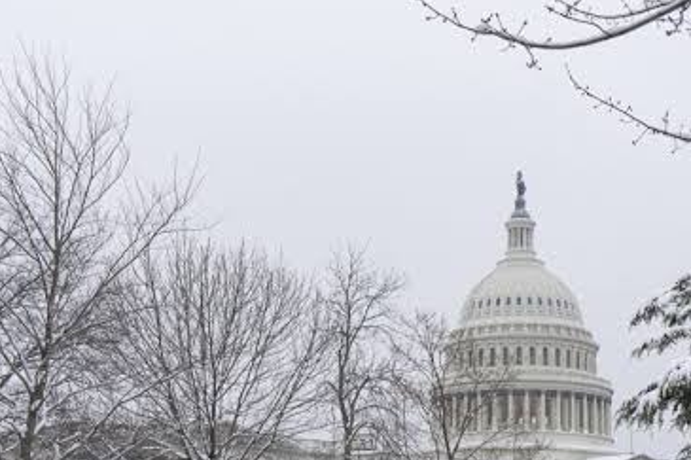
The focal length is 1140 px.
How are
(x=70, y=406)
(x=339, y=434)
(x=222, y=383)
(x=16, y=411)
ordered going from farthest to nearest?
(x=339, y=434) → (x=222, y=383) → (x=70, y=406) → (x=16, y=411)

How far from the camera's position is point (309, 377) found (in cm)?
2570

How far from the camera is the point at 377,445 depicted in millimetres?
37734

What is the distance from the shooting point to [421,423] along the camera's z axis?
105 ft

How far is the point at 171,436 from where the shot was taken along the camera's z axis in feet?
82.1

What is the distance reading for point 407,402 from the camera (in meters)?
30.6

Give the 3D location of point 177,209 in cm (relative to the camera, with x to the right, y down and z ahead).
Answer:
(-262, -31, 1828)

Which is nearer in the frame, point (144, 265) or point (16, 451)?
point (16, 451)

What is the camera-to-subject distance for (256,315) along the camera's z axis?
25.9 meters

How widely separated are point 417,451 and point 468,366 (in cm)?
262

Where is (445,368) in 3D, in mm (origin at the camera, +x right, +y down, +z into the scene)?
(2321, 3207, 26329)

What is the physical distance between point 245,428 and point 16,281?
300 inches

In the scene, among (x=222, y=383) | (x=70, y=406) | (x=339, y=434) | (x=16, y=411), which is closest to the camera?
(x=16, y=411)

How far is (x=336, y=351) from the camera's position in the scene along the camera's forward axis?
1454 inches

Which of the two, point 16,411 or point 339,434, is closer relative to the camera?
point 16,411

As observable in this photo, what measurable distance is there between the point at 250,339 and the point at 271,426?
87.8 inches

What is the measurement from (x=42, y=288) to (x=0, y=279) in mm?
2382

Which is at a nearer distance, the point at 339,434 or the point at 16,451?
the point at 16,451

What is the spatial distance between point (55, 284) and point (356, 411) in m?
20.5

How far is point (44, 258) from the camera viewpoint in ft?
59.4

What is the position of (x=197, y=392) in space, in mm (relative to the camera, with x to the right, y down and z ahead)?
(-3133, 3472, 24562)

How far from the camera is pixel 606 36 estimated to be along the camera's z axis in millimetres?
6456

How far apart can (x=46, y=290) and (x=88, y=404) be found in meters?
3.82
